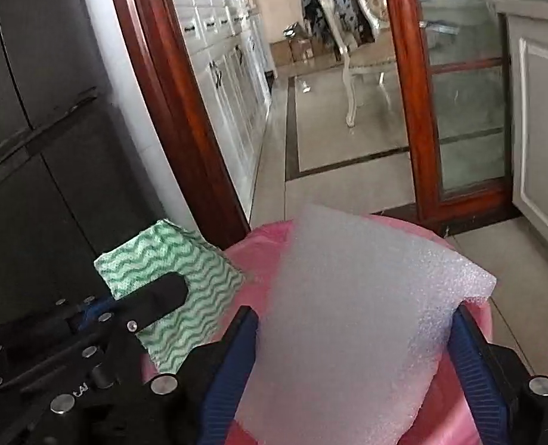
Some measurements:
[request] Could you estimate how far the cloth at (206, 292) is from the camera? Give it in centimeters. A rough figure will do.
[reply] 20 cm
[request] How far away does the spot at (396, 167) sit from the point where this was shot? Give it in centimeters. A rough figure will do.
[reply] 178 cm
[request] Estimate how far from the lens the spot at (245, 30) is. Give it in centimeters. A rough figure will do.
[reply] 271 cm
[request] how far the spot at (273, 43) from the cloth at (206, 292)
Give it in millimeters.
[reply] 5515 mm
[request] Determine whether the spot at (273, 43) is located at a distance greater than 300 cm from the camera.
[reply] yes
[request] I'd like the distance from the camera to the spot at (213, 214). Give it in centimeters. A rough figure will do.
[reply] 123 cm
